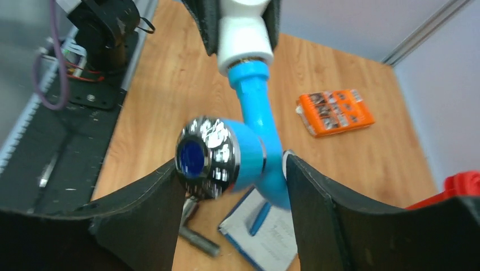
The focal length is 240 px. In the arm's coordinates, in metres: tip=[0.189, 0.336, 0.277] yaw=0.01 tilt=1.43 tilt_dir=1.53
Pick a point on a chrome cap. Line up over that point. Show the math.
Chrome cap: at (206, 155)
Spot straight below the gripper: (227, 163)
Error right in the image ~ -0.021 m
Error up in the image ~ -0.014 m (measured parallel to the ground, though from here the point appears above the landing spot)
Image right, in the arm's axes = (cos(yaw), sin(yaw)) = (cos(0.01), sin(0.01)) = (1.000, 0.010)
Image up, in the arm's axes = (-sin(yaw), cos(yaw)) = (-0.010, 1.000)
Move = error right * image right + error up * image up = -0.021 * (1.000, 0.010) + (-0.014) * (-0.010, 1.000) = (-0.021, -0.014) m
New position = tip + move = (0.189, 0.336) + (-0.021, -0.014) = (0.168, 0.322) m
Length of the move = sqrt((-0.021)**2 + (-0.014)**2) = 0.025 m
Lined up before moving (within 0.02 m)? 0.025 >= 0.02, so no
